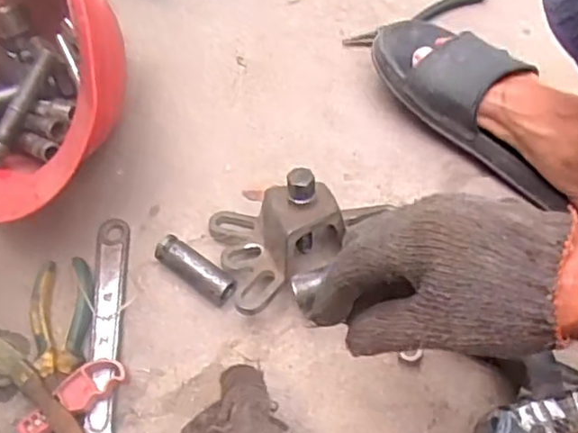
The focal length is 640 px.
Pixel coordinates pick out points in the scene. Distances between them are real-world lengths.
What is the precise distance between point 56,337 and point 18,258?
96mm

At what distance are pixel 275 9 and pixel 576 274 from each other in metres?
0.520

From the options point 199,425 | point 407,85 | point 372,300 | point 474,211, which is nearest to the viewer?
point 474,211

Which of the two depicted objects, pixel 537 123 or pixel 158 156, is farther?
pixel 158 156

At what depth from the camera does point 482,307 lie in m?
0.313

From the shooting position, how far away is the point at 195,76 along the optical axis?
0.698 meters

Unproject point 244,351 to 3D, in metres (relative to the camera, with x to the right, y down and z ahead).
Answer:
(-0.039, 0.119, 0.560)

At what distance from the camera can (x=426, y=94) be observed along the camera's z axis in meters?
0.610

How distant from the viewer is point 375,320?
353 millimetres

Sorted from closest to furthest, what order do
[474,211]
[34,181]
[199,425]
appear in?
[474,211] < [199,425] < [34,181]

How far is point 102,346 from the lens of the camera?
557 millimetres

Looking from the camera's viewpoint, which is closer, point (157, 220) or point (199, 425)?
point (199, 425)

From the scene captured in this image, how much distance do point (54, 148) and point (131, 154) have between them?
0.334ft

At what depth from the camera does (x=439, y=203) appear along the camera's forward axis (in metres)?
0.334

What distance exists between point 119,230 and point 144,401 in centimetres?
16.4

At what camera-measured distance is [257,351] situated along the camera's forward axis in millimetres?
561

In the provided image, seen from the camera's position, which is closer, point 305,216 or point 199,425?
point 199,425

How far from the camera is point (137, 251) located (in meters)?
0.602

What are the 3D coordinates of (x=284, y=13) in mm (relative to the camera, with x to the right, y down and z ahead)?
(-6, -229, 727)

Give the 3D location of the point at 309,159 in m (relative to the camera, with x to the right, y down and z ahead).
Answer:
(0.021, -0.058, 0.654)

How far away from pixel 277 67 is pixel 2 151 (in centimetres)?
29.7

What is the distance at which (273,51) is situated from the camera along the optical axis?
0.708 metres

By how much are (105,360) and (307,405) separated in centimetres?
17.5
